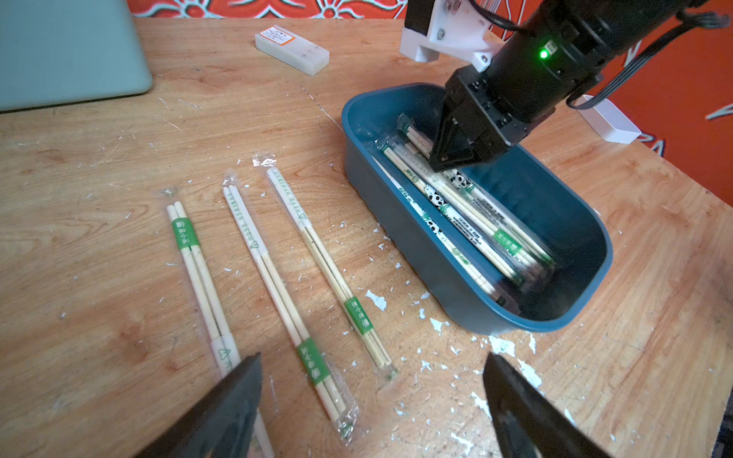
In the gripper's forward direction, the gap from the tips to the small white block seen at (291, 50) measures 365 mm.
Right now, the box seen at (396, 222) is 139 mm from the gripper tips.
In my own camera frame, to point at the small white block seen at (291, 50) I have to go up.
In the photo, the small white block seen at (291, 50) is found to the left of the gripper.
